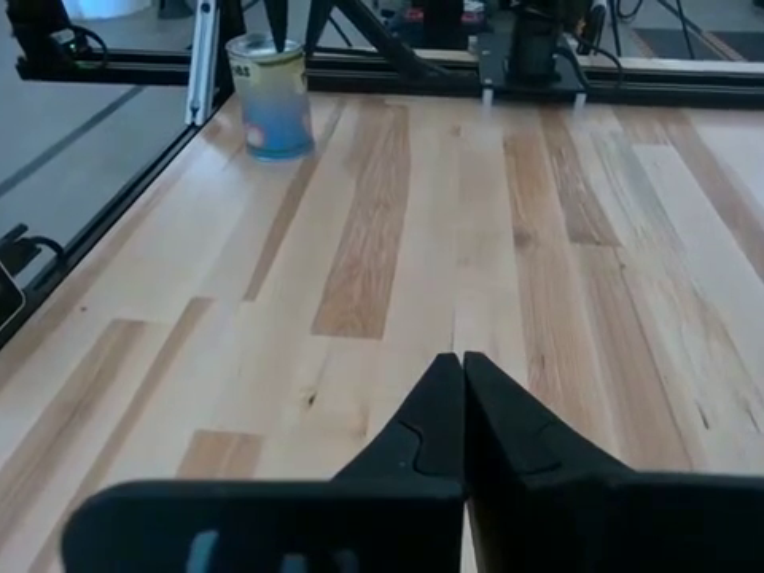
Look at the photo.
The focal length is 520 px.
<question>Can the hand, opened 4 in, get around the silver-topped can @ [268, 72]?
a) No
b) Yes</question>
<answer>b</answer>
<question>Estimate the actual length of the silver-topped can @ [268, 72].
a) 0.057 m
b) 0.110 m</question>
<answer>b</answer>
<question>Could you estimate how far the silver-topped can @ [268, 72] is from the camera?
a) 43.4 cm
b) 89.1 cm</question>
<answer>a</answer>
